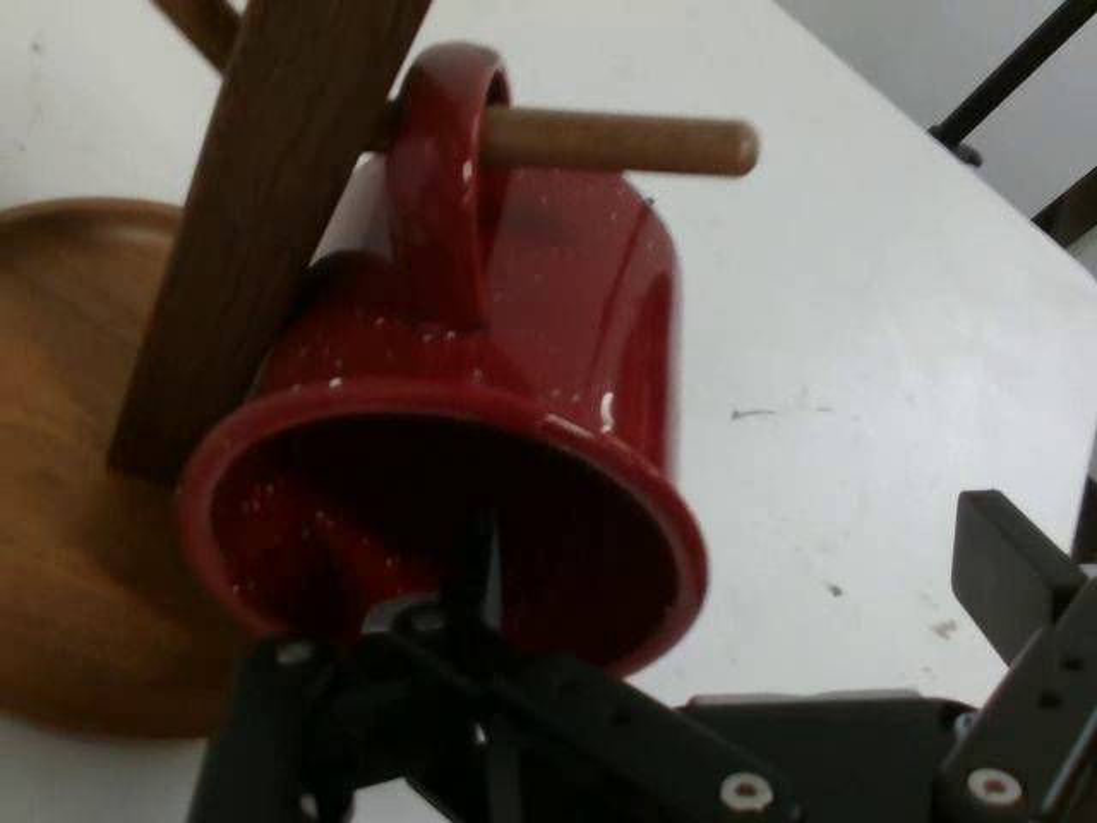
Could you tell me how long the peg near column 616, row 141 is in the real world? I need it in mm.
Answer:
44 millimeters
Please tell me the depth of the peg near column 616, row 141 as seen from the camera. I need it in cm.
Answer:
16.4 centimeters
